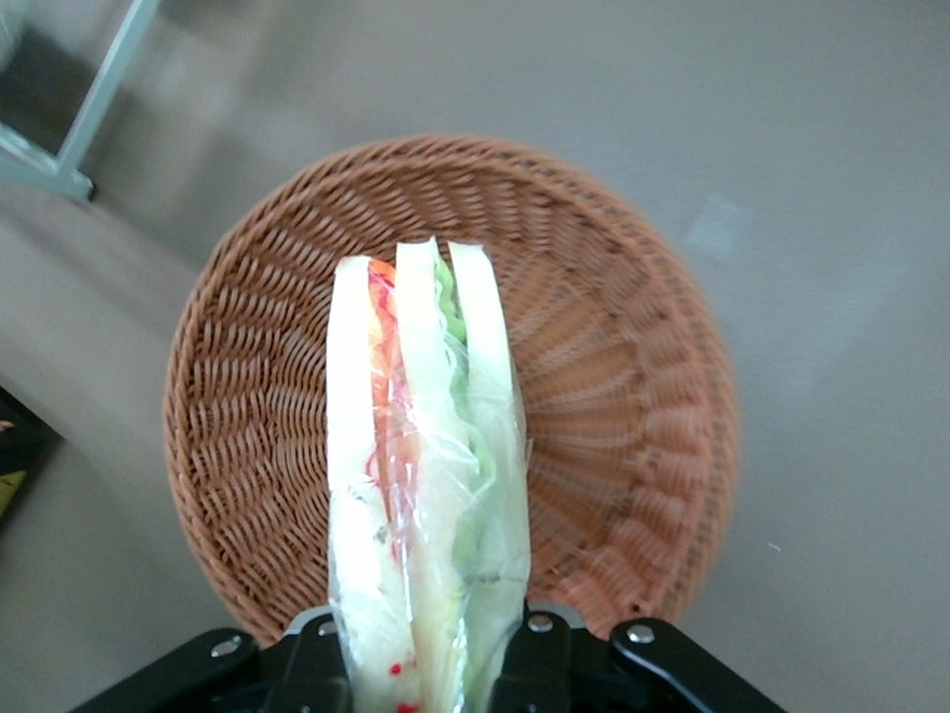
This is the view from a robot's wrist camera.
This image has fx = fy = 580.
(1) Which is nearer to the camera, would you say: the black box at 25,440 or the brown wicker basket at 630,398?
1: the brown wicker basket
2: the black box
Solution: 1
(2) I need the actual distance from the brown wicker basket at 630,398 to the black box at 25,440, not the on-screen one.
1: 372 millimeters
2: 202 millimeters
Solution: 1
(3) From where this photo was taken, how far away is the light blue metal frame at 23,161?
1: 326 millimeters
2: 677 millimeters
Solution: 1
